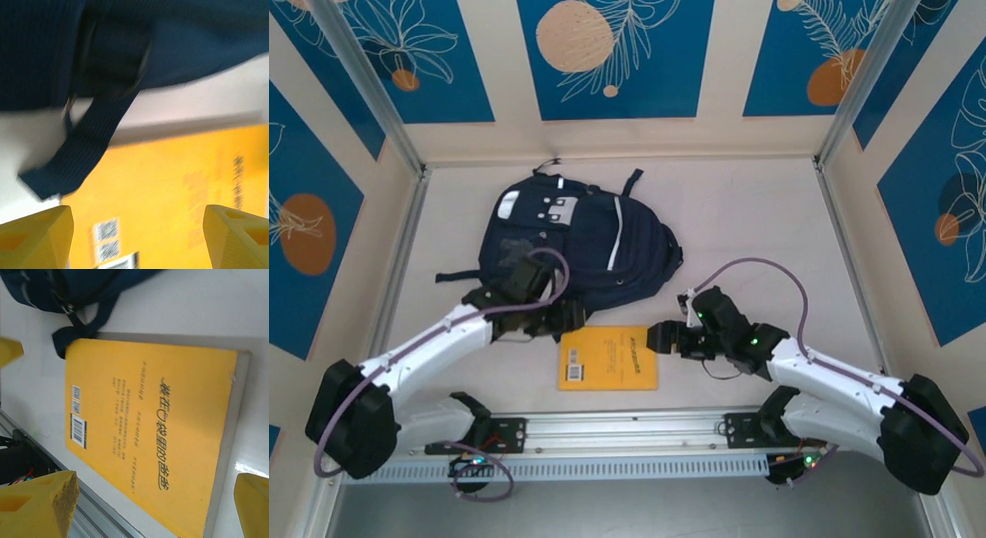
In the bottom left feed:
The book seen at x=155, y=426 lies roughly 8.2 cm from the fingertips.
